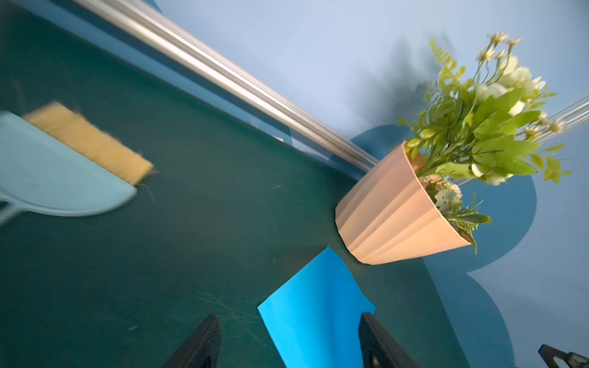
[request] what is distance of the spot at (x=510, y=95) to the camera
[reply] 26.3 cm
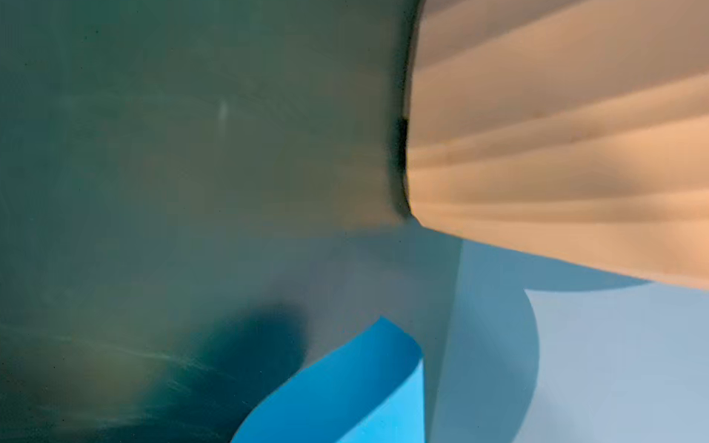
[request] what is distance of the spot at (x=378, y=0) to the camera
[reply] 23.2 cm
